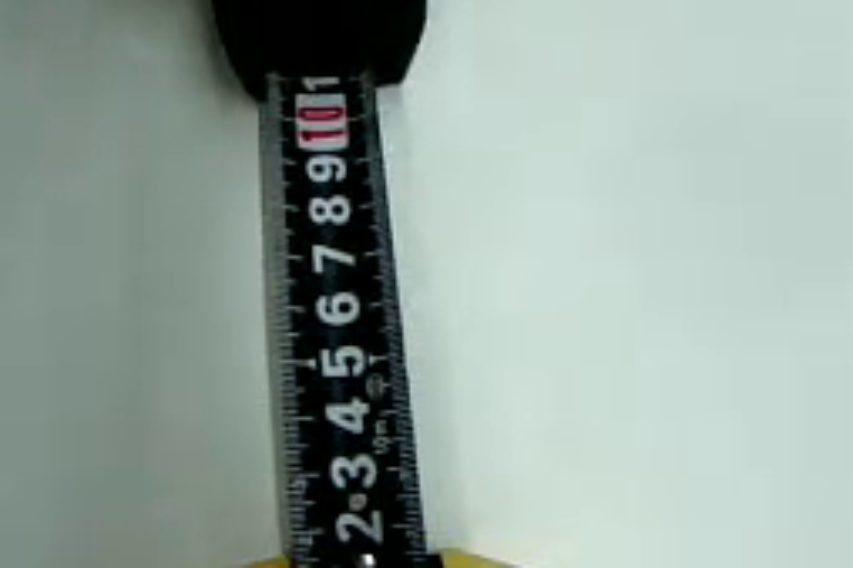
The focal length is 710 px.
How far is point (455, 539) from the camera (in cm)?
12.5
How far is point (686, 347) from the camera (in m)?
0.136
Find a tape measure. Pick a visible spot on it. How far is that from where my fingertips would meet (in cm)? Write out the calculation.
Where the fingertips would meet: at (398, 552), depth: about 12.5 cm
Tape measure: at (354, 522), depth: about 11.5 cm
Ahead = object depth - fingertip depth = 11.5 - 12.5 = -1.0 cm
Right of the fingertips: about -0.8 cm
Down from the fingertips: about -1.1 cm
Distance = sqrt(ahead^2 + right^2 + down^2) = sqrt((-1.0)^2 + (-0.8)^2 + (-1.1)^2) = 1.7 cm
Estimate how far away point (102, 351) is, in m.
0.140
